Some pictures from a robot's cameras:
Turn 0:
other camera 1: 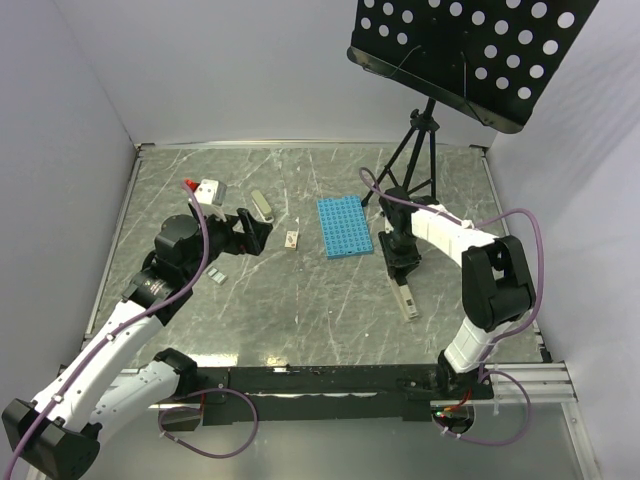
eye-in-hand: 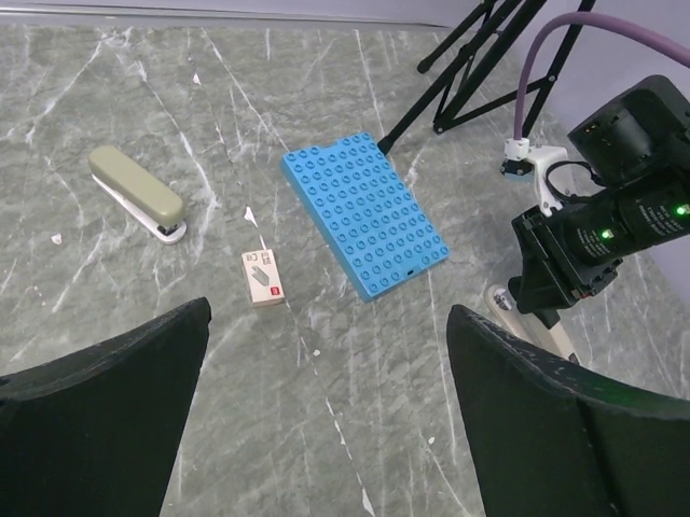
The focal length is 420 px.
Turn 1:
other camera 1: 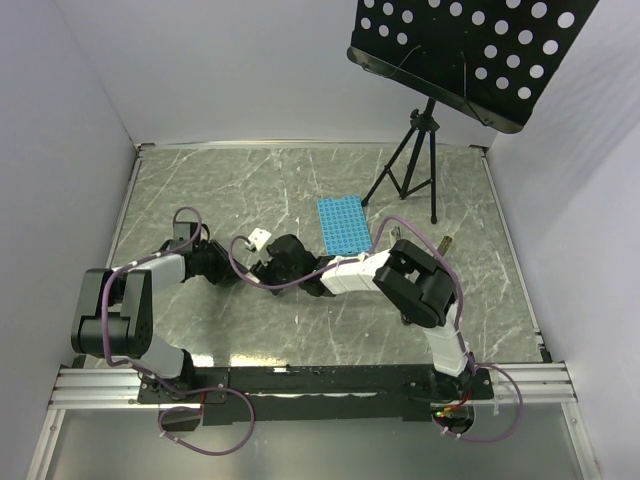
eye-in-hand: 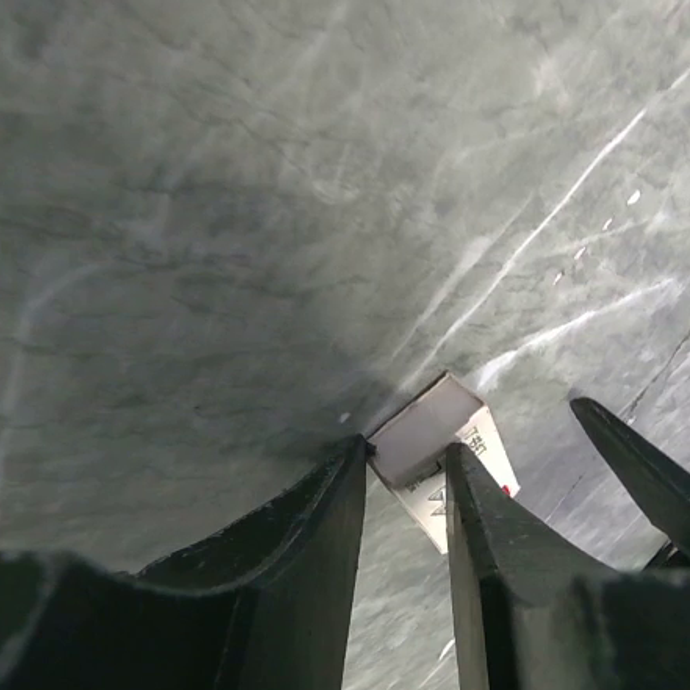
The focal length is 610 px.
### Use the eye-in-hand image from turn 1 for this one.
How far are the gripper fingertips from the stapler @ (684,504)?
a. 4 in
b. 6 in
a

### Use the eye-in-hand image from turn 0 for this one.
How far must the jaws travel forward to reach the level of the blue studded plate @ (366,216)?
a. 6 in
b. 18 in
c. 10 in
c

